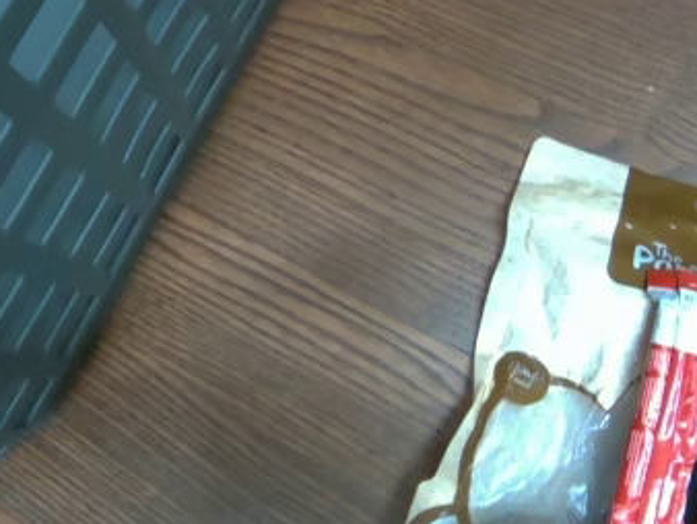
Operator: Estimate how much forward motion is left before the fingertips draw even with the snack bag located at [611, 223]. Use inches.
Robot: 7.6 in
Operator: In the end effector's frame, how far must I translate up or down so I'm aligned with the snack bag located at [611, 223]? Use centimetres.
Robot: 4.9 cm down
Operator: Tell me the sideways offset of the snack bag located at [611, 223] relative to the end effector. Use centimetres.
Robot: 12.6 cm to the right
